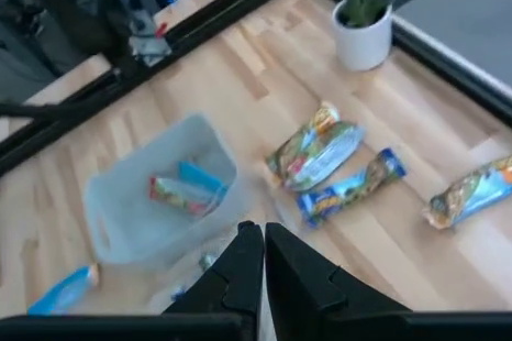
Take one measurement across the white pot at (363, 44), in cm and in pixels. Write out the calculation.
Actual span: about 7.5 cm
Edge pixels: (335, 35), (391, 35)
Span in pixels = 391 - 335 = 56 px
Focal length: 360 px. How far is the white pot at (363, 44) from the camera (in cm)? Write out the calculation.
Distance = focal length * actual span / span in pixels = 360 * 7.5 / 56 = 48.2 cm
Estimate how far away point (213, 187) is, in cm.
46.2
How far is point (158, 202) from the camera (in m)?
0.522
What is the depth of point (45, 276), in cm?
53.5
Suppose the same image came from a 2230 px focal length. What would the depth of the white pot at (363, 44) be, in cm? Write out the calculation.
Distance = focal length * actual span / span in pixels = 2230 * 7.5 / 56 = 298.7 cm
